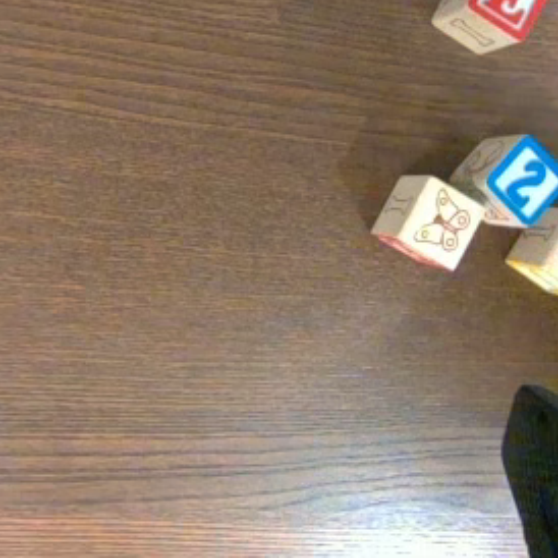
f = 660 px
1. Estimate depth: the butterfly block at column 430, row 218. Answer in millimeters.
The depth of the butterfly block at column 430, row 218 is 277 mm.
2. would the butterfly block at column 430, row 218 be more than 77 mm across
No
